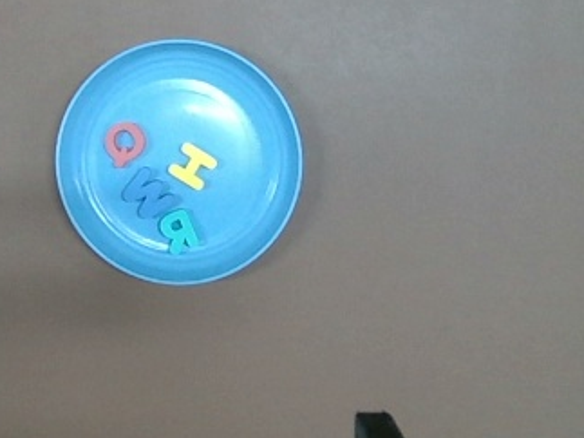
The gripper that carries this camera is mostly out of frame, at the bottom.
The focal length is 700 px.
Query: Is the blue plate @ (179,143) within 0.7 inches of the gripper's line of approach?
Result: no
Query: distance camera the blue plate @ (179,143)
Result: about 22.8 inches
